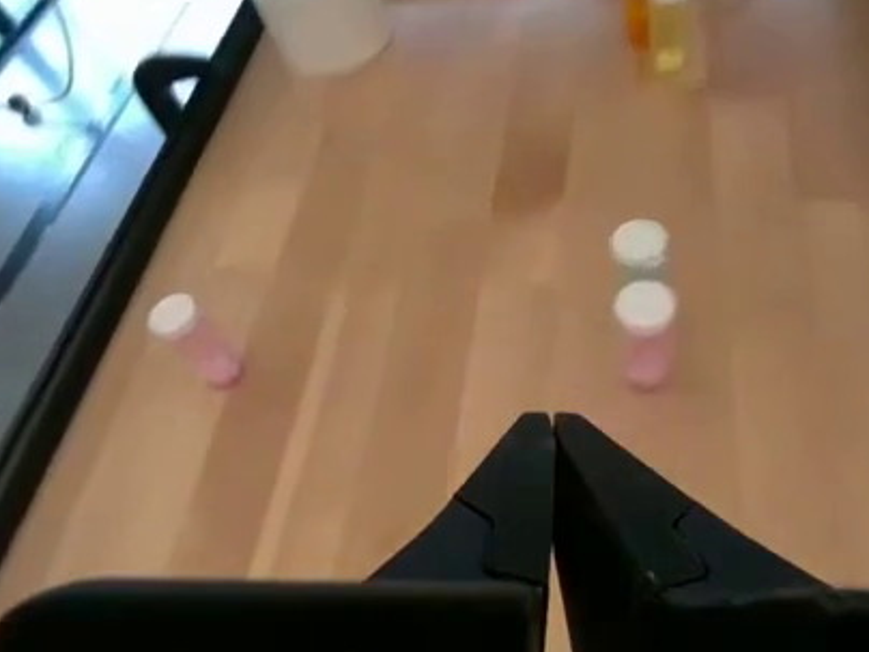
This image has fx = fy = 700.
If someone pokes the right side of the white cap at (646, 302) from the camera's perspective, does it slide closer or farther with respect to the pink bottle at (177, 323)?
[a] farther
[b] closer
b
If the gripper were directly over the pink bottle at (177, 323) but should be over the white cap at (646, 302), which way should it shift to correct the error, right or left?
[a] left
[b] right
b
